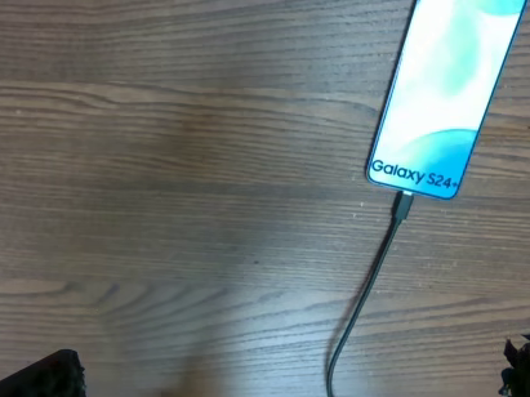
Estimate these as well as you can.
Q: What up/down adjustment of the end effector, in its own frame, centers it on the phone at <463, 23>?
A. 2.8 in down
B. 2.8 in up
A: B.
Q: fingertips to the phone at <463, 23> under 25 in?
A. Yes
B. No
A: A.
